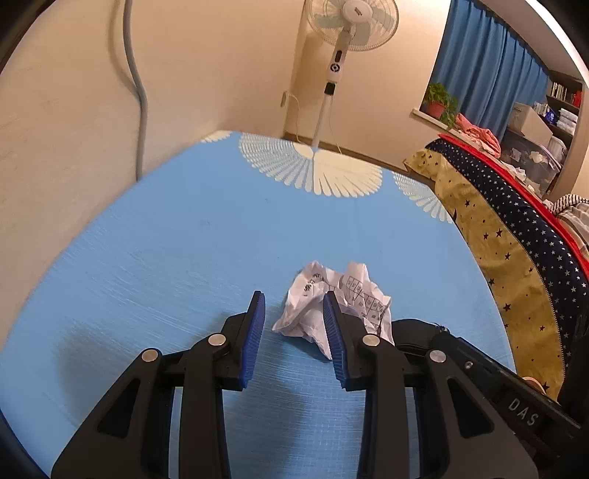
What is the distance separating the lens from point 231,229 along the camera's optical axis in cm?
20.6

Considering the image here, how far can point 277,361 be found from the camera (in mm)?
129

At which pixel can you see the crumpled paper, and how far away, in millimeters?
[308,302], 136 millimeters

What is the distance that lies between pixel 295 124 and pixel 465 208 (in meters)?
1.08

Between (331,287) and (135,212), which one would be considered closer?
(331,287)

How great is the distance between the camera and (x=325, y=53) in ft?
3.16

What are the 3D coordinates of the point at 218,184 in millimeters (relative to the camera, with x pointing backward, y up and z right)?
(-255, 67, -91)

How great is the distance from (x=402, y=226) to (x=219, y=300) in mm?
247

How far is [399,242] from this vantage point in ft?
0.84

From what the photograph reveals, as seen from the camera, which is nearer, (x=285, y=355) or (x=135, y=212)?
(x=285, y=355)

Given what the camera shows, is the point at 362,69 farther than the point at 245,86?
Yes

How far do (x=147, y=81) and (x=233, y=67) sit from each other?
0.26 metres

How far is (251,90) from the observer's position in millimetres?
513

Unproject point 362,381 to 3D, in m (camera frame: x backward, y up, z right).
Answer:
(-0.064, -0.048, 0.023)

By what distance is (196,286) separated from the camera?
153 mm

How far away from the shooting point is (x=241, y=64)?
0.37 meters

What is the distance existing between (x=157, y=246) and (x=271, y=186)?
162 millimetres

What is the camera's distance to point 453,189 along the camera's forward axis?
24.04 inches
